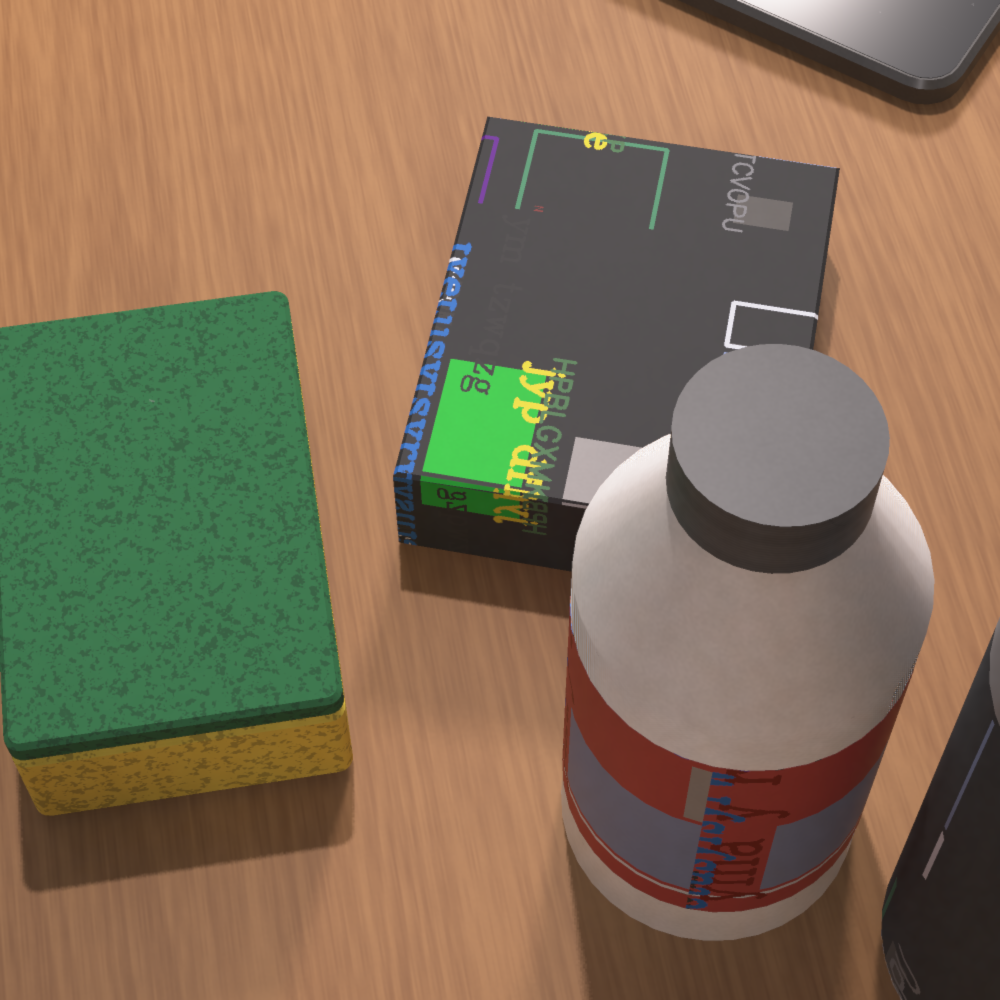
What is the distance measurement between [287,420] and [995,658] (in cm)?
16.3

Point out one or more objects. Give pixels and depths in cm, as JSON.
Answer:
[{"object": "box", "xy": [592, 321], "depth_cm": 42.6}, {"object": "bottle", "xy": [739, 647], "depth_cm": 30.5}]

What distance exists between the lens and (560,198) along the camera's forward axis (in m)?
0.443

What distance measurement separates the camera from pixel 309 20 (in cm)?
50.6

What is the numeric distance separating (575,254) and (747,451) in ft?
0.498

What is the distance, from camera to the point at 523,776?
15.92 inches

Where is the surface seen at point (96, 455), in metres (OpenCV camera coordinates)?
(-0.077, -0.008, 0.404)

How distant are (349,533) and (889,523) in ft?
0.490

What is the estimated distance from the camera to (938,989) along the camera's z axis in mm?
358

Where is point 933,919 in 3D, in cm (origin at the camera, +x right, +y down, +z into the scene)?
(7.1, 6.8, 34.5)

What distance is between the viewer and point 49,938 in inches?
15.29

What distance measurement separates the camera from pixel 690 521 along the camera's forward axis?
0.971 ft

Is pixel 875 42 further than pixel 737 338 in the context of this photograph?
Yes

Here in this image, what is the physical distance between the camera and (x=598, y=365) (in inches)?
16.57

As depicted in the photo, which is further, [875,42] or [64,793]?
[875,42]

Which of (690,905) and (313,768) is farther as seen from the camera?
(313,768)

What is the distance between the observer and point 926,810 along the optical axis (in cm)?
34.3
